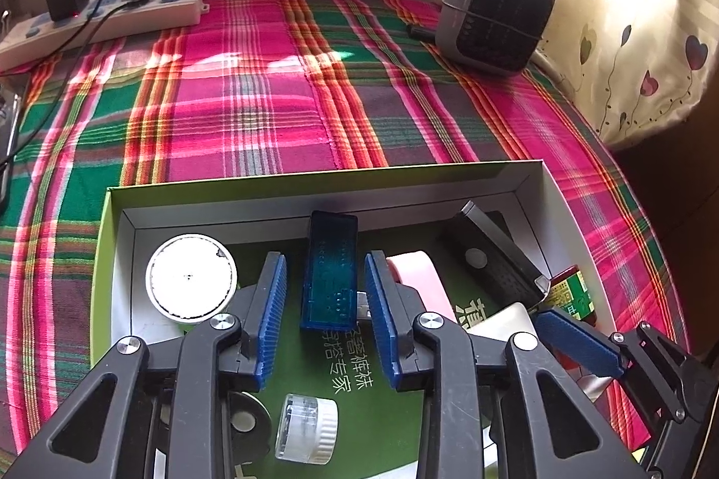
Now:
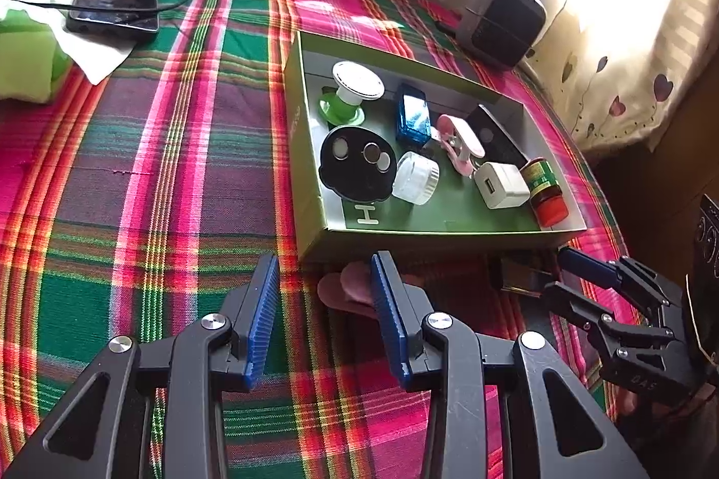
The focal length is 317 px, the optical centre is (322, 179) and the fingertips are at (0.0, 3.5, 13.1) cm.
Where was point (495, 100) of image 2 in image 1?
[496, 171]
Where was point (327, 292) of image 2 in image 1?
out of view
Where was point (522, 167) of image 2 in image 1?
[536, 303]
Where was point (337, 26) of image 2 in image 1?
[230, 102]
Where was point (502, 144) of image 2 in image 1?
[500, 268]
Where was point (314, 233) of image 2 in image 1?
out of view
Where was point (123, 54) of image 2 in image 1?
out of view
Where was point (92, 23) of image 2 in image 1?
out of view
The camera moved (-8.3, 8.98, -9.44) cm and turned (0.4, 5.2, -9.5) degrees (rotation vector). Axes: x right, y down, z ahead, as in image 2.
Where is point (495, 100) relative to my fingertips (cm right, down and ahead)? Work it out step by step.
Same point in image 1: (496, 171)
Lens distortion: too large to triangulate
Estimated depth ≈ 26.9 cm
Right of the camera ≈ 16.9 cm
Down from the camera ≈ -7.7 cm
From the fingertips = (right, down, depth) - fingertips = (16.9, -7.7, 26.9) - (0.0, 3.5, 13.1) = (16.9, -11.2, 13.8) cm
Between the fingers? no
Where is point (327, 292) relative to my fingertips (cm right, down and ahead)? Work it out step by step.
Same point in image 1: out of view, so can't triangulate
Estimated depth ≈ 13.2 cm
Right of the camera ≈ 0.2 cm
Down from the camera ≈ 4.9 cm
From the fingertips = (right, down, depth) - fingertips = (0.2, 4.9, 13.2) - (0.0, 3.5, 13.1) = (0.2, 1.4, 0.1) cm
Between the fingers? maybe
